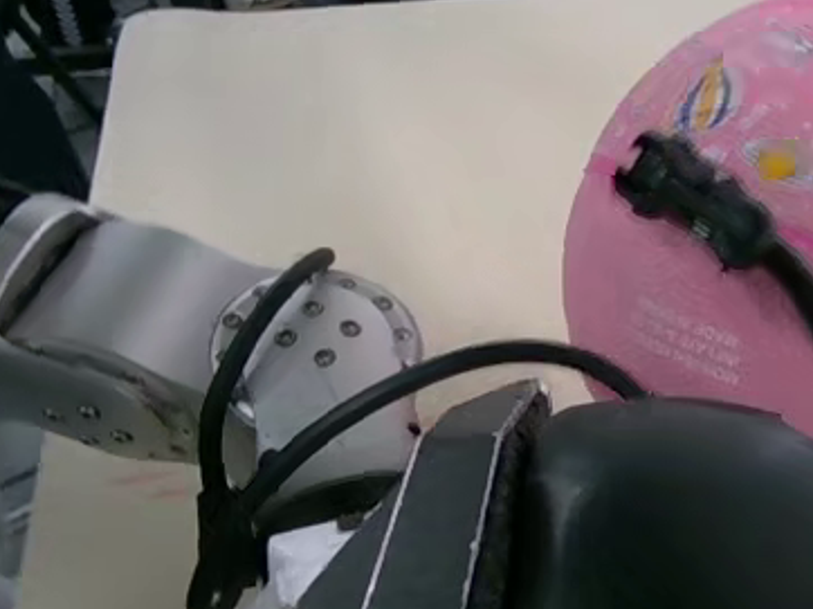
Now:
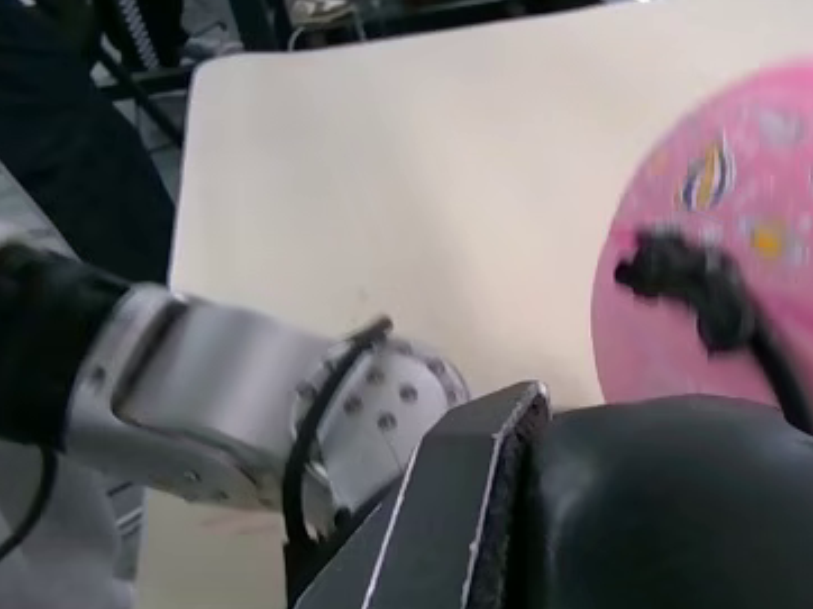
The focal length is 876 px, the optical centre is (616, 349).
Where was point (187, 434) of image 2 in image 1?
[88, 361]
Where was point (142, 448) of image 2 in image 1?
[32, 376]
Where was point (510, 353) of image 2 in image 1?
[460, 318]
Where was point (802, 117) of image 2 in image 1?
out of view
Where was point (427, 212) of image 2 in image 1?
[372, 173]
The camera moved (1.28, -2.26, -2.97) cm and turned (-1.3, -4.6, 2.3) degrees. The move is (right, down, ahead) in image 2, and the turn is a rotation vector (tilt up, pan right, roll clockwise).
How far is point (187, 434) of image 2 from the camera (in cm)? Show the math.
In image 1: (88, 361)
Lens distortion: small
Without the rotation = (88, 361) rotated by (1.3, 4.6, -2.3) degrees = (180, 360)
Shift in y = 360 - 434 = -74 px
Pixels from centre = 360 - 349 = 11 px
Depth = (focal length * move down - pixels from centre * move ahead) / shift = (876 * (-2.26) - 11 * (-2.97)) / (-74) = (-1979.76 - (-32.67)) / (-74) = -1947.09 / (-74) = 26.3 cm
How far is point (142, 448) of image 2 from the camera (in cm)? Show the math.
In image 1: (32, 376)
Lens distortion: too large to triangulate
Depth: about 27.0 cm
